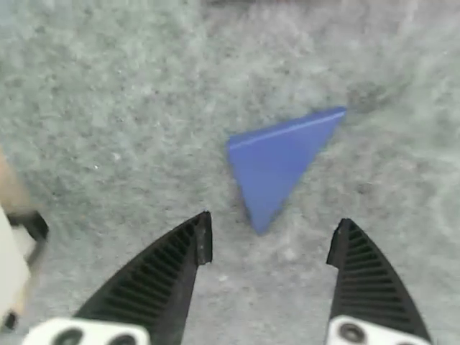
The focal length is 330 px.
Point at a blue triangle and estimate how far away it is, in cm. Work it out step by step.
Position in the image: (280, 162)
Endpoints: (245, 132), (303, 171)
Span in pixels = sqrt((303 - 245)^2 + (171 - 132)^2) = 70 px
Real span: about 3.2 cm
Distance = focal length * real span / span in pixels = 330 * 3.2 / 70 = 15.1 cm
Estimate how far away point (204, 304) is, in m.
0.18
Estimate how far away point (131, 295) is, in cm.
8.5
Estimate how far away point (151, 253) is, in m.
0.10
